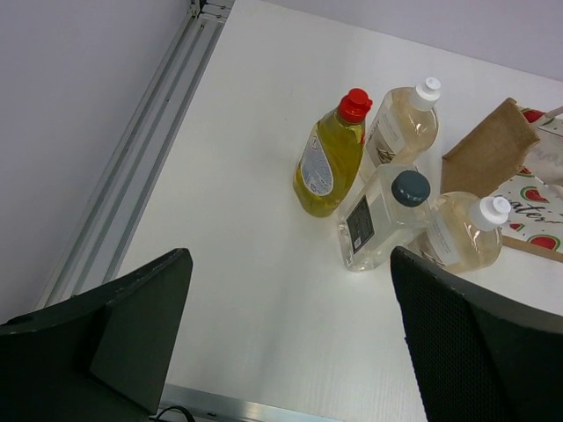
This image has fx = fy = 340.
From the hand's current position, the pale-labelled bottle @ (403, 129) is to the right.
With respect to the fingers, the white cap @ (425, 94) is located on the right.
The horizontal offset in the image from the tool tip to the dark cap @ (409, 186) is 117 millimetres right.
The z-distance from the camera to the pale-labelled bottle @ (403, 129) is 417 millimetres.
